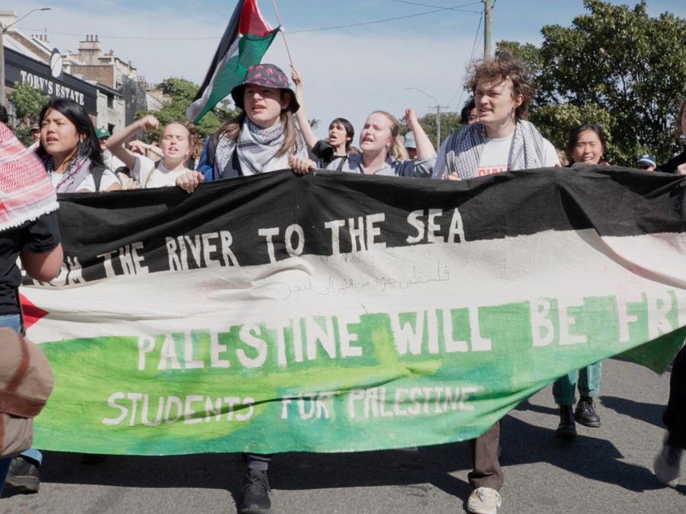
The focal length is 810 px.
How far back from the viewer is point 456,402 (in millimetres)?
3752

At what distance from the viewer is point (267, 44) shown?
595 cm

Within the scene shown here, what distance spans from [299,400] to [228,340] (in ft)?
1.43

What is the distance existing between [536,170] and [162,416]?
2.11m

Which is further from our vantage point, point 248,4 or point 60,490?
point 248,4

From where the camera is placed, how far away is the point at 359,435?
3.73 meters

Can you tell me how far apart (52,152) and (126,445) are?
1668 mm

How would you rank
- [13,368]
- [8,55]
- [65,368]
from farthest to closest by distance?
[8,55], [65,368], [13,368]

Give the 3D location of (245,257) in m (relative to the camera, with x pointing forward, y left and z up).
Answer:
(3.85, 0.47, 0.00)

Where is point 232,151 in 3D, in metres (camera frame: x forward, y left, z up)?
(4.19, 0.58, 0.55)

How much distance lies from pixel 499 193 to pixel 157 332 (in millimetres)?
1755

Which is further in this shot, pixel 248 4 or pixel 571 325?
pixel 248 4

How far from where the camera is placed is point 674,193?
399cm

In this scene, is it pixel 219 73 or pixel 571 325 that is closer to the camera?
pixel 571 325

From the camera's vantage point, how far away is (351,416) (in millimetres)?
3737

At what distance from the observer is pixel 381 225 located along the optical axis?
12.7 ft

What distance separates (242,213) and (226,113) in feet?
140

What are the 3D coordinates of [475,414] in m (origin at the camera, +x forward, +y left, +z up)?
(3.74, -0.60, -0.72)

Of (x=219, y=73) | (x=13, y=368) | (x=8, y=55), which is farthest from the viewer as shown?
(x=8, y=55)

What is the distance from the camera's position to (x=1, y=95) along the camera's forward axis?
2957 cm

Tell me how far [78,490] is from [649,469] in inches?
114

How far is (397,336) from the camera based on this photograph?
3.79 metres

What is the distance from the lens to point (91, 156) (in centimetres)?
442
